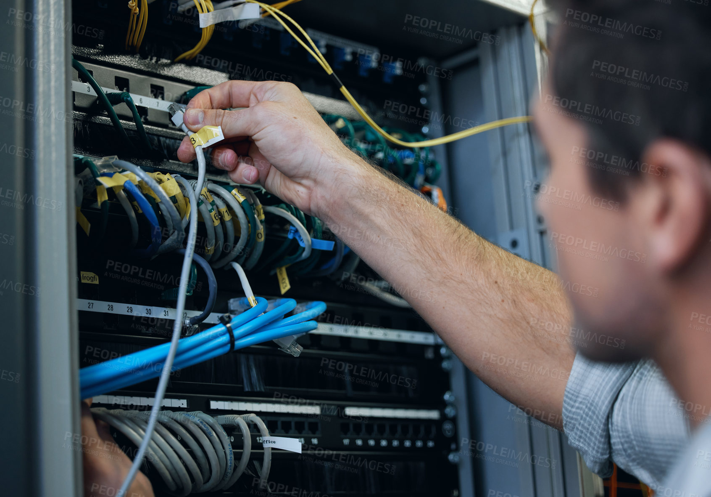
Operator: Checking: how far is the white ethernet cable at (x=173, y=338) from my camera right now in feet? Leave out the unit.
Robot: 3.2
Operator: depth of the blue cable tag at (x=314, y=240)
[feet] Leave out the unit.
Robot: 4.1
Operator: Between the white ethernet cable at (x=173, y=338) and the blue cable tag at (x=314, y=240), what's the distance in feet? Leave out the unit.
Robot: 1.0
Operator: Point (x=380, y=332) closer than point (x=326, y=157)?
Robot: nope
